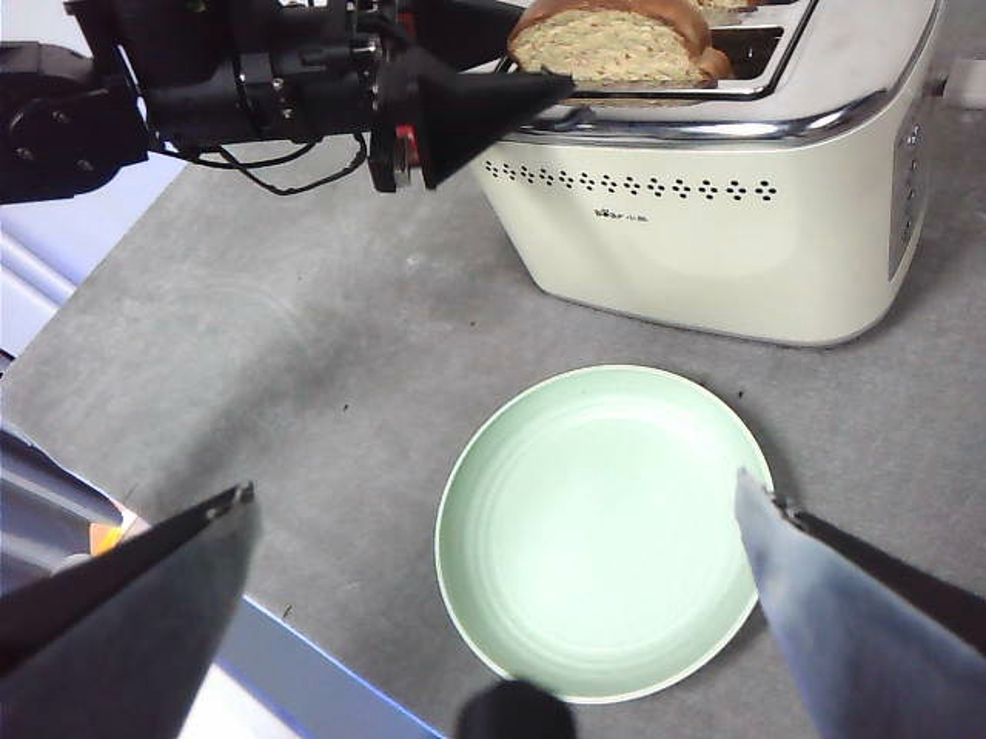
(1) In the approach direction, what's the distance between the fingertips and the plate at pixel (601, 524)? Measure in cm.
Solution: 24.2 centimetres.
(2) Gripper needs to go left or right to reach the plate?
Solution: Right.
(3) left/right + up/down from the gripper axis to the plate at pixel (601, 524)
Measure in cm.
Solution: Right: 5.9 centimetres, down: 16.9 centimetres.
